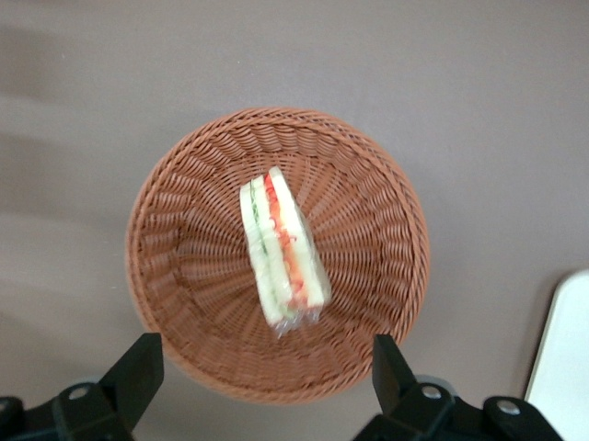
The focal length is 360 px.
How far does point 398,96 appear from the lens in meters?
0.374

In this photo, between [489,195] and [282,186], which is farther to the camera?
[489,195]

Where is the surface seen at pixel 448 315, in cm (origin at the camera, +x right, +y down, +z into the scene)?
(17.3, 10.3, 40.5)

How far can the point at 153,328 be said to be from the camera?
35.5 cm

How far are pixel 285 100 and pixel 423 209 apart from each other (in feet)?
0.623

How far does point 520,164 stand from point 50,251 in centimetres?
52.7

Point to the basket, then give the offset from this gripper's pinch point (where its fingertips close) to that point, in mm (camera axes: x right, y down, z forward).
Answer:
(184, 184), offset (-101, -94, 195)

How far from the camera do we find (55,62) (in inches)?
14.68

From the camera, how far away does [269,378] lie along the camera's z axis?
37.4 centimetres

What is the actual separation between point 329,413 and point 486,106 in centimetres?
38.8

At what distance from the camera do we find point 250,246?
307mm

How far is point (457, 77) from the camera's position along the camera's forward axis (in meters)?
0.371

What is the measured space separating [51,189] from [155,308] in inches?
7.09

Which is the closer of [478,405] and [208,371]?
[208,371]

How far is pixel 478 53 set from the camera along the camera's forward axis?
0.368 metres

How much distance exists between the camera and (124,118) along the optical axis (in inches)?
14.95

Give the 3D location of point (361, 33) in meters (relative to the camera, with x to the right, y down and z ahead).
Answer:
(0.066, -0.199, 0.367)

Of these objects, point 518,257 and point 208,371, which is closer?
point 208,371
